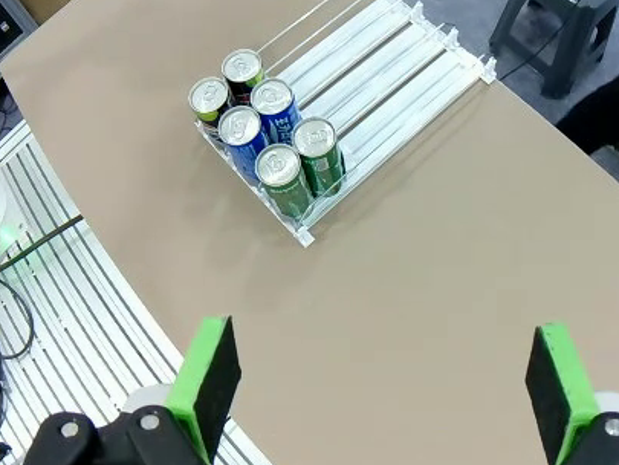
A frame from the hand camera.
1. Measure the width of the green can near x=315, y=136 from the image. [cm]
Around 4.5 cm across.
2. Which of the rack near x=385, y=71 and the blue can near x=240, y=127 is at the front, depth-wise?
The blue can is nearer the lens.
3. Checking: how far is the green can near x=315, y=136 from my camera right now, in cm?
About 61.9 cm.
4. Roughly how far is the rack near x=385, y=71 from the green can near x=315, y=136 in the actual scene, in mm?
approx 236 mm
